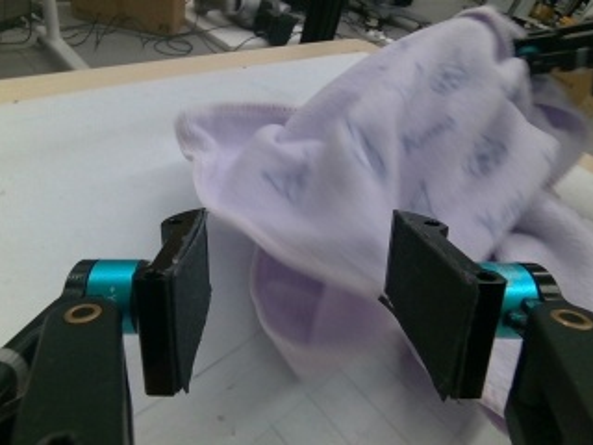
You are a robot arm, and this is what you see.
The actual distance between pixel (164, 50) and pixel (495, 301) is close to 213.4 cm.
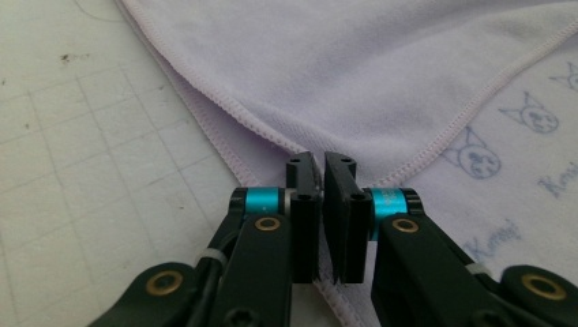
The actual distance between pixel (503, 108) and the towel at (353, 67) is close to 8.5 cm.
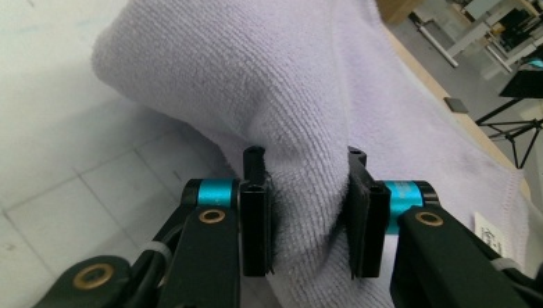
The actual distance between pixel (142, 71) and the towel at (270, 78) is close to 3.3 cm.
